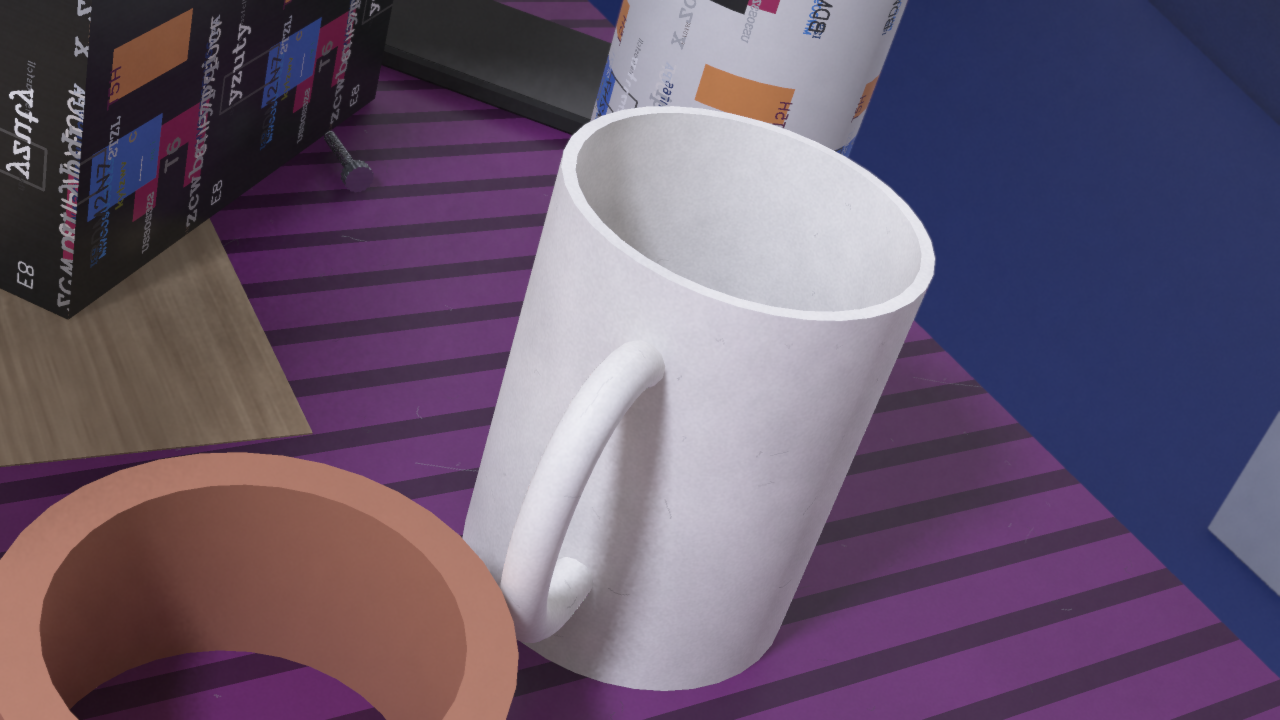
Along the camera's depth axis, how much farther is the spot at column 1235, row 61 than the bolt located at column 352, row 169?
~2.840 meters

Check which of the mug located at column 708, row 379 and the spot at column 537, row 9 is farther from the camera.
the spot at column 537, row 9

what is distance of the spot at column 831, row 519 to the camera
~0.446 meters

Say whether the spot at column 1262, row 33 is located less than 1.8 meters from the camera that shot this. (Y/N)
N

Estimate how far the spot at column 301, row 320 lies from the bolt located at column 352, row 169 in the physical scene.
~0.073 meters

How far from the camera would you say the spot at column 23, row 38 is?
~0.389 meters

